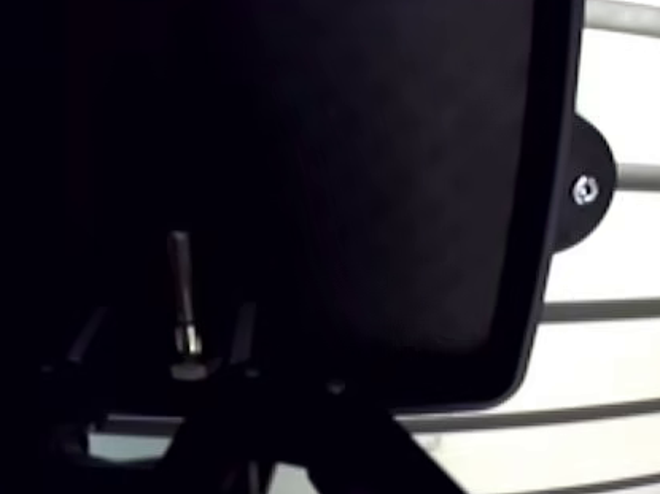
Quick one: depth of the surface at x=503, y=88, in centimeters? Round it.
16cm.
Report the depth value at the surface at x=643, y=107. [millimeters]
165mm.
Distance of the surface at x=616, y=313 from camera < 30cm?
Yes.
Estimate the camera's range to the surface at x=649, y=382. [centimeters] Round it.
22cm.
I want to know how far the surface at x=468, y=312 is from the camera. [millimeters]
187mm.
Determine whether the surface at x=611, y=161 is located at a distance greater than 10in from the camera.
No.
